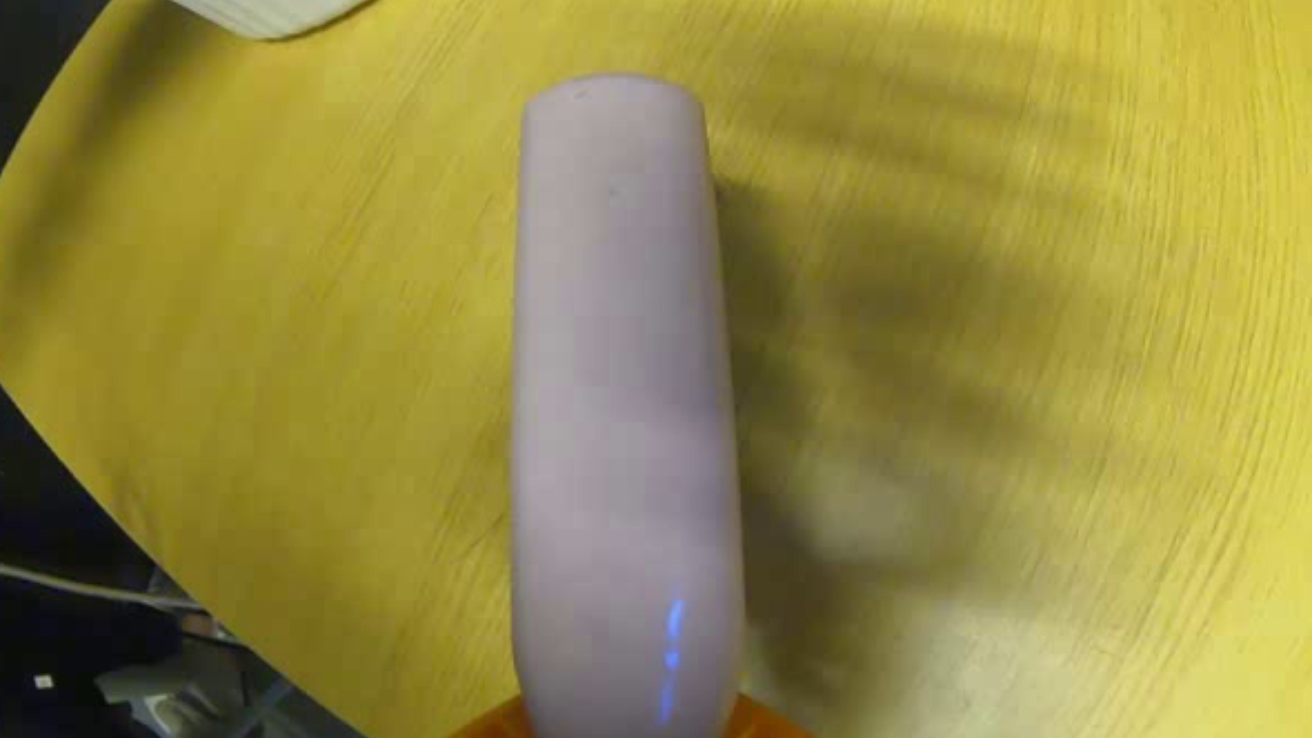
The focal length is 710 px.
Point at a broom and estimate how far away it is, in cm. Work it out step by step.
Position in the image: (621, 427)
Endpoints: (514, 642), (741, 638)
Apparent span = √((741 - 514)² + (642 - 638)²) = 227 px
Physical span ≈ 3.3 cm
Distance from the camera = focal length · physical span / apparent span = 710 · 3.3 / 227 = 10.3 cm
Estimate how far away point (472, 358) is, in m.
0.229
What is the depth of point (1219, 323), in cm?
15.2
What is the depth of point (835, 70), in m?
0.195
